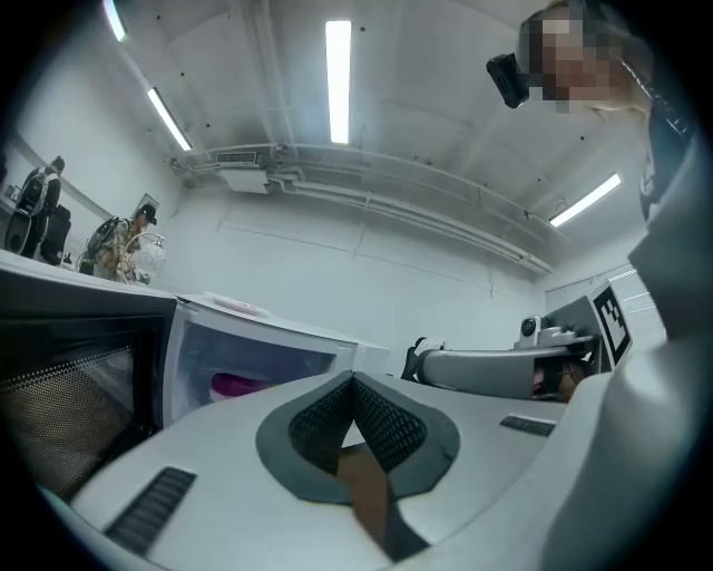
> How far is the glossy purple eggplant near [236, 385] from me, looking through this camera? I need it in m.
The distance from the camera to the glossy purple eggplant near [236, 385] is 0.27 meters.
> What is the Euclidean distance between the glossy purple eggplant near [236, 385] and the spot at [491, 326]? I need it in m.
distance from the glossy purple eggplant near [236, 385] to the spot at [491, 326] is roughly 3.28 meters
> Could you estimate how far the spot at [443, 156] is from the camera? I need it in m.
The distance between the camera and the spot at [443, 156] comes out to 2.08 meters.
